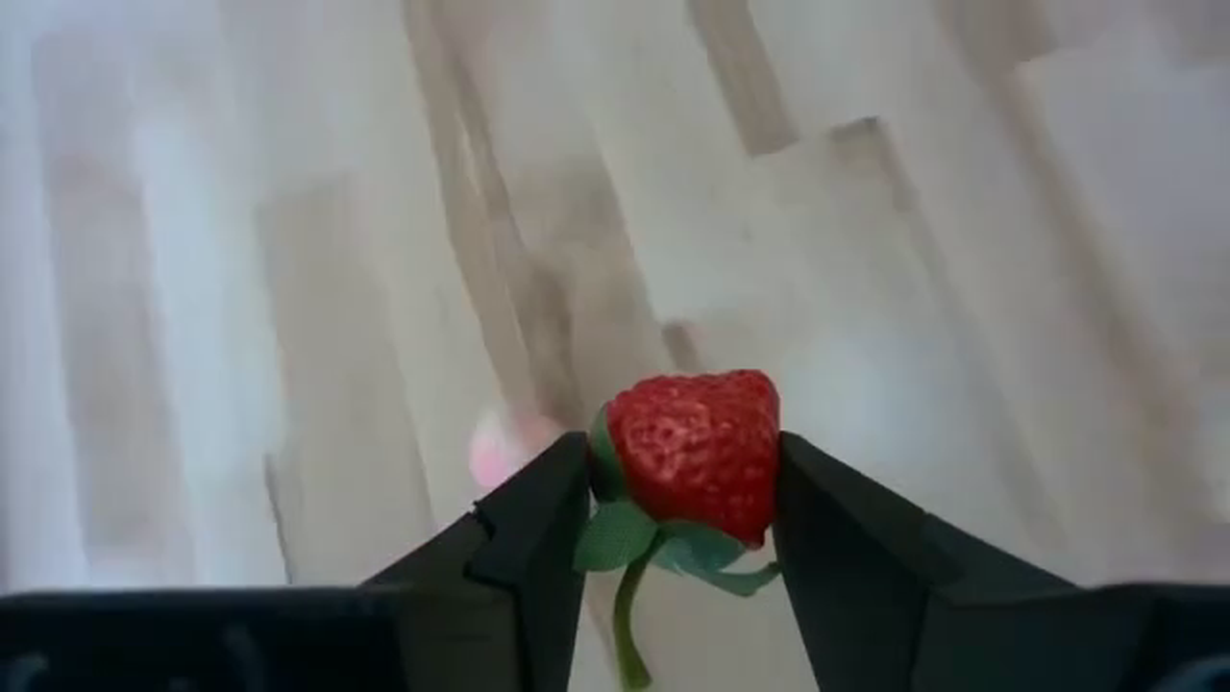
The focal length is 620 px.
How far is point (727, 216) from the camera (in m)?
0.20
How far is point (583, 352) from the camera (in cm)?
20.1
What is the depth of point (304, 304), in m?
0.22
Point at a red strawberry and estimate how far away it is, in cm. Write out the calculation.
Location: (694, 425)
Endpoints: (619, 458), (777, 458)
Size in pixels = 777 - 619 = 158 px
True size: about 2.5 cm
Distance = focal length * true size / size in pixels = 620 * 2.5 / 158 = 9.8 cm
